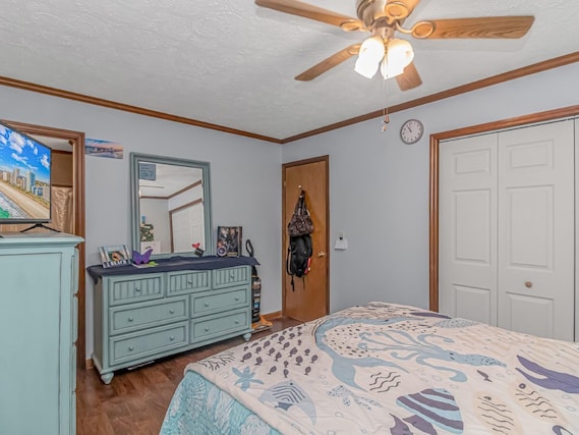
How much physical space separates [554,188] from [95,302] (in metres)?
3.65

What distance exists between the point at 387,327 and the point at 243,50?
1.85 metres

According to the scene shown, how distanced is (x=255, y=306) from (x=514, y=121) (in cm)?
301

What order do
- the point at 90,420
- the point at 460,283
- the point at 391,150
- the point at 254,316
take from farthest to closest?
the point at 254,316 → the point at 391,150 → the point at 460,283 → the point at 90,420

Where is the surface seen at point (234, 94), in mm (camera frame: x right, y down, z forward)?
(-459, -1038, 2716)

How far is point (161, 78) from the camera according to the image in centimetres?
244

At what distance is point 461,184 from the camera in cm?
257

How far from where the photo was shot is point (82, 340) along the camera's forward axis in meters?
2.85

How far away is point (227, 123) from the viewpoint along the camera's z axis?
3.55m

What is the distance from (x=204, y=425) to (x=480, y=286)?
7.36 ft

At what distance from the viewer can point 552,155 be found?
212 centimetres

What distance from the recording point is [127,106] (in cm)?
302

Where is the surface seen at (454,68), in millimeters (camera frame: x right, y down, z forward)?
(1172, -1055, 2225)

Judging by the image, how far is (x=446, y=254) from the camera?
266 cm

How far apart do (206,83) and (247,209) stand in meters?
1.72

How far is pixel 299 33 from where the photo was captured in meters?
1.83

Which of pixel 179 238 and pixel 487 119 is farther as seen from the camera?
pixel 179 238

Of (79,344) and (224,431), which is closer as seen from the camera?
(224,431)

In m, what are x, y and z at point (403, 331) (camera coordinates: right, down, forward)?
(0.58, 0.58, 1.60)

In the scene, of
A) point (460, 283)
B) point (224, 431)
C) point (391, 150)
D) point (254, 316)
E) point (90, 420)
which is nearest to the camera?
point (224, 431)

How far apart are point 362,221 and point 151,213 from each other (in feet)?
7.01

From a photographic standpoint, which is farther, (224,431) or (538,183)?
(538,183)

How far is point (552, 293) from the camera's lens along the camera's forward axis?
6.99 ft
